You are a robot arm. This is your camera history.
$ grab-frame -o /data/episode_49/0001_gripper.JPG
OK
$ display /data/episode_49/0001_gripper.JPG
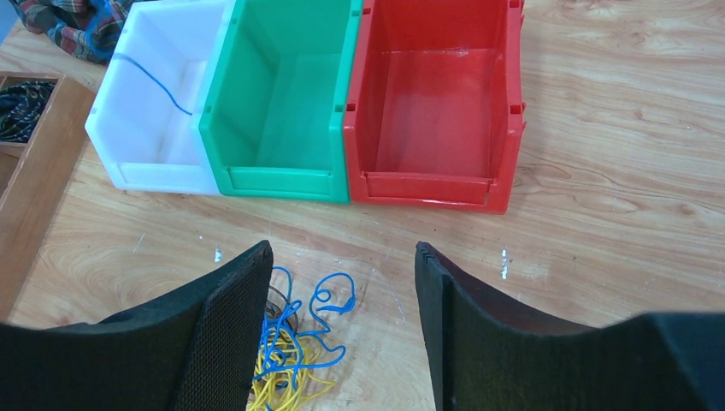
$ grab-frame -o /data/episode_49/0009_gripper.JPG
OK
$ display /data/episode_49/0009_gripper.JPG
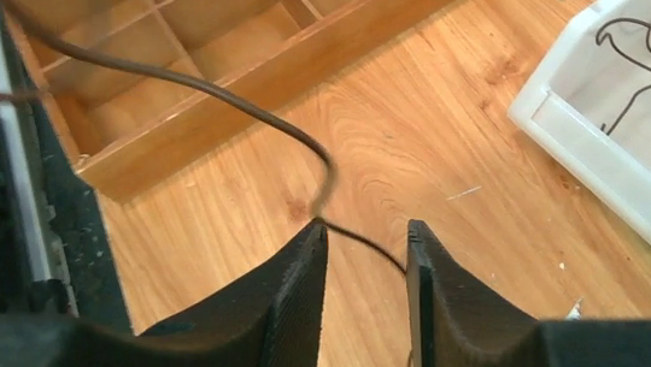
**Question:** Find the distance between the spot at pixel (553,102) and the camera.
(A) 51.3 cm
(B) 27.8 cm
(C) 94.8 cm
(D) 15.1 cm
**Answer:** B

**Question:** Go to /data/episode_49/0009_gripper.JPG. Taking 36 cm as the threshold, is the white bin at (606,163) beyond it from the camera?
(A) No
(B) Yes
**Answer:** A

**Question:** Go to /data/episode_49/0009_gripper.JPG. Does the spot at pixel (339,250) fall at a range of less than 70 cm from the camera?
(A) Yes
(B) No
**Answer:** A

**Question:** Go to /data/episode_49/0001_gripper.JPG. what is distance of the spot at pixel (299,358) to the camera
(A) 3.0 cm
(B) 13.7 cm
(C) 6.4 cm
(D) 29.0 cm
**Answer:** D

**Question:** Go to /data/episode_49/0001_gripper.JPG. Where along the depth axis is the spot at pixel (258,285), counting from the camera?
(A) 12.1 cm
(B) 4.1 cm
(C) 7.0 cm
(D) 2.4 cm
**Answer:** A

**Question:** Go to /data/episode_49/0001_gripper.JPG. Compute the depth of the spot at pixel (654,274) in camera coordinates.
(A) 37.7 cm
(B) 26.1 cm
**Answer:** B

